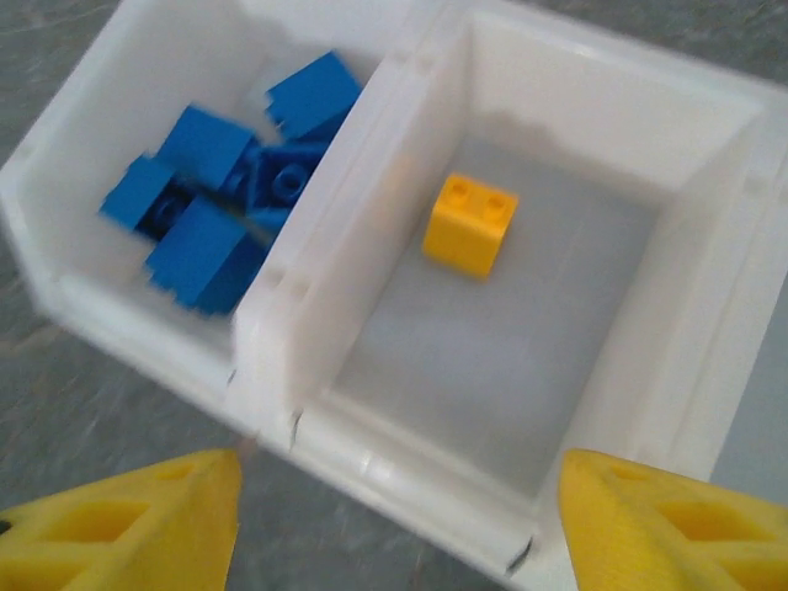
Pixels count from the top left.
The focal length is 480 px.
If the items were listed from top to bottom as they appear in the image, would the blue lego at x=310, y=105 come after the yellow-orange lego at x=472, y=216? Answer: no
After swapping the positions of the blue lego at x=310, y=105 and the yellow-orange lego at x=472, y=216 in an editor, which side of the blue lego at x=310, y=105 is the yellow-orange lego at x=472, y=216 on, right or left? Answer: left
